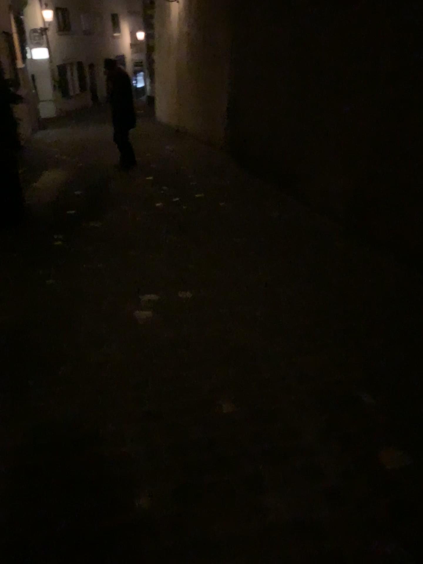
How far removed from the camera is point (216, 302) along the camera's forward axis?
2.94 m

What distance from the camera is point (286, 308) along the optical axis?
2.82 meters

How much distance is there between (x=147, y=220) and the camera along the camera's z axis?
452 cm

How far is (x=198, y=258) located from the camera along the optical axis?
3652 mm

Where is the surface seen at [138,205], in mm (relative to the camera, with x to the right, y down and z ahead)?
(-758, -749, 4945)

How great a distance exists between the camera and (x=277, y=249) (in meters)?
3.74

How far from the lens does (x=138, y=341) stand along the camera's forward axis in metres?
2.52

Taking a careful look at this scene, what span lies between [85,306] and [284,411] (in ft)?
4.88

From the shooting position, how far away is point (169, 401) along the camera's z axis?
205 cm

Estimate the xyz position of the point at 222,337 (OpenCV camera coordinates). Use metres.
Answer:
(0.07, 0.33, 2.55)

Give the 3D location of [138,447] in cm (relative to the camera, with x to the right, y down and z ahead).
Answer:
(-27, 65, 178)

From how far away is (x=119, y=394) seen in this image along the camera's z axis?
6.85 feet

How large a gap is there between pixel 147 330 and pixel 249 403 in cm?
83

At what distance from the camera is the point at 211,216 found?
4.68 metres
